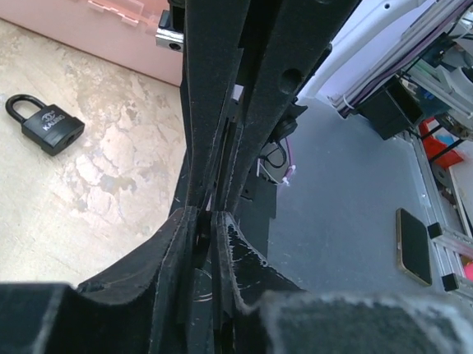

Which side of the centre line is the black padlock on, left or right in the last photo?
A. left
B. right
A

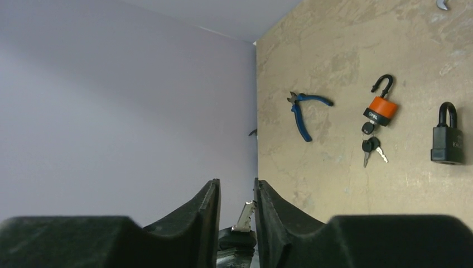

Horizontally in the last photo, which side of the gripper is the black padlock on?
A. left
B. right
B

